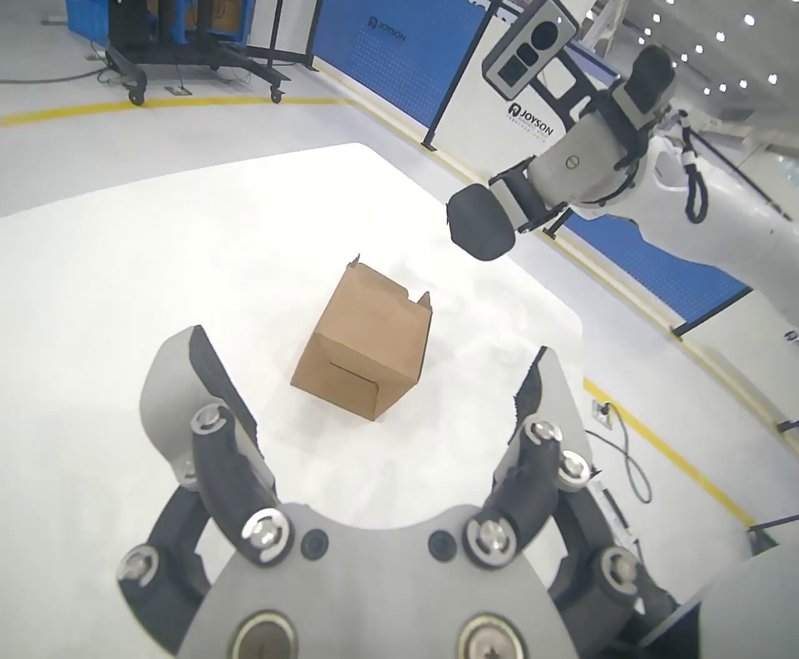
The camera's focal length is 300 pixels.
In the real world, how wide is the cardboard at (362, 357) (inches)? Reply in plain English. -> Approximately 3 inches.
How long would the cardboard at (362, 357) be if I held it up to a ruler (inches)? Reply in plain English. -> Around 5 inches, longest side.
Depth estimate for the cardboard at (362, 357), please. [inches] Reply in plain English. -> It's about 8 inches away.
